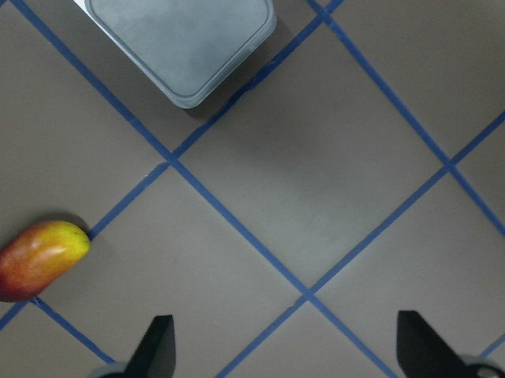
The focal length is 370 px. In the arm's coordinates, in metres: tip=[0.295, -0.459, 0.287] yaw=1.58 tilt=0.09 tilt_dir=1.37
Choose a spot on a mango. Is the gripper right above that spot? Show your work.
Mango: pixel (50, 247)
Where the gripper would land: (246, 207)
Gap right in the image ≈ -0.210 m
Gap up in the image ≈ -0.027 m
Image right, in the arm's axes = (cos(yaw), sin(yaw)) = (cos(1.58), sin(1.58)) = (-0.009, 1.000)
Image up, in the arm's axes = (-sin(yaw), cos(yaw)) = (-1.000, -0.009)
Move = gap right · image right + gap up · image up = -0.210 · (-0.009, 1.000) + (-0.027) · (-1.000, -0.009) = (0.029, -0.210) m
Target = tip + move = (0.295, -0.459) + (0.029, -0.210) = (0.324, -0.669) m
Distance to move = √(0.029² + (-0.210)²) = 0.212 m
Lined up (within 0.02 m)? 0.212 ≥ 0.02, so no
